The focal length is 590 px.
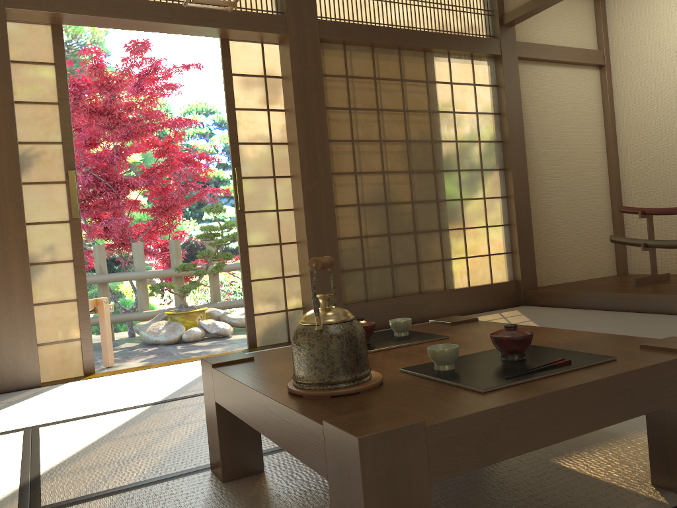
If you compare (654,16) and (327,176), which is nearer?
(327,176)

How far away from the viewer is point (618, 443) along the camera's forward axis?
174 cm

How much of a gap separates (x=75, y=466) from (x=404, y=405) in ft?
4.54

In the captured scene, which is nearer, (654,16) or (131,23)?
(131,23)

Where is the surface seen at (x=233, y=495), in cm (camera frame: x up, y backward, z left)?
(-66, -161, 29)

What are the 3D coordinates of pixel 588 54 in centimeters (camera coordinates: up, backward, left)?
(194, -570, -243)

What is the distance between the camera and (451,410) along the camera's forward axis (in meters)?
1.06

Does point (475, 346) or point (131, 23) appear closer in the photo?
point (475, 346)

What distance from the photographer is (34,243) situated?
363 centimetres

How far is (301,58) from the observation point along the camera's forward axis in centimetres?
428

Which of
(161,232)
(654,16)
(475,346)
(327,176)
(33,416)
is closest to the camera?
(475,346)

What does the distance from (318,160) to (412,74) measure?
122 centimetres

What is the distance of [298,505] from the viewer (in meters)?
1.51

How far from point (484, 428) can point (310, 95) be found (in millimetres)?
3605

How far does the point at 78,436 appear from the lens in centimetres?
233

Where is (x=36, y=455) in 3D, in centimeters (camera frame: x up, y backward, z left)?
(-73, -213, 110)

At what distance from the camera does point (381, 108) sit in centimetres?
470

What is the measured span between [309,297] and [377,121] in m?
1.52

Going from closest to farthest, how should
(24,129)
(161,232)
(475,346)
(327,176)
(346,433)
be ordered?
(346,433) → (475,346) → (24,129) → (327,176) → (161,232)

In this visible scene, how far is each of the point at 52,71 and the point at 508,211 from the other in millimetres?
3761

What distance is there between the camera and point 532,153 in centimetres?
541

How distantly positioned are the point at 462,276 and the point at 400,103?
154 cm

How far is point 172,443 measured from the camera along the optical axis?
6.97 ft
